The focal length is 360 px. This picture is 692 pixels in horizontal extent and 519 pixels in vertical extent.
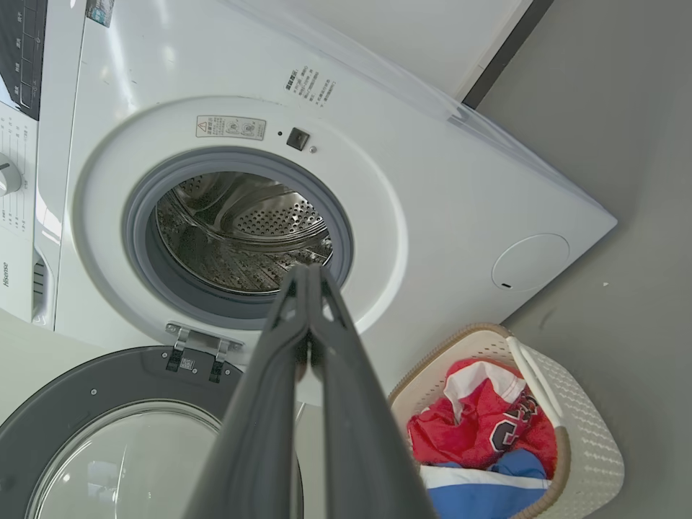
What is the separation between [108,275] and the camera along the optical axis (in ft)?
1.73

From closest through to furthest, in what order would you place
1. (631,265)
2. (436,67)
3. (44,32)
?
(44,32) → (631,265) → (436,67)

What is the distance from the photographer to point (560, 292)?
0.61 meters

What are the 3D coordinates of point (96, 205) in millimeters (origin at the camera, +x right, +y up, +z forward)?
(-343, 75, 448)

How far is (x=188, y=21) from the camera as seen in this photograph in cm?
32.1

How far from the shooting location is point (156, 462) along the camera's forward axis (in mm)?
473

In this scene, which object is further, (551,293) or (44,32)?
(551,293)

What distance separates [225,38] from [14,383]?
1333 millimetres

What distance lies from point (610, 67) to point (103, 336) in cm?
103.2

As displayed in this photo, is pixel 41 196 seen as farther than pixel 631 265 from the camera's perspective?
No

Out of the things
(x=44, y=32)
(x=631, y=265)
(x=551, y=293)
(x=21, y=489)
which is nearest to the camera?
(x=44, y=32)

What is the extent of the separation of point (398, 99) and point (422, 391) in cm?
47.1

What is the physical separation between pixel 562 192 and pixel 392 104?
0.867 feet

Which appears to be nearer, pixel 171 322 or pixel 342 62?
pixel 342 62

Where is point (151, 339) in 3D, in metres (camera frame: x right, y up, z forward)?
(-0.349, -0.143, 0.601)

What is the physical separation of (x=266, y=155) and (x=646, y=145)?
569 mm

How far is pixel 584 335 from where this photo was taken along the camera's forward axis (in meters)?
0.55

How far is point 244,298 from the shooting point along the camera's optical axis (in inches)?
26.26

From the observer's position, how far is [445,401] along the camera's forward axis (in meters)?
0.61

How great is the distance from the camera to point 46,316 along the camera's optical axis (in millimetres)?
549

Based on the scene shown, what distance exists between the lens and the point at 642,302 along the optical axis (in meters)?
0.50

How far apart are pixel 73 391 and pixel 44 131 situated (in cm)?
36.8

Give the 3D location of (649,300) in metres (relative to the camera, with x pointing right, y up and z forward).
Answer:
(0.393, -0.053, 0.497)
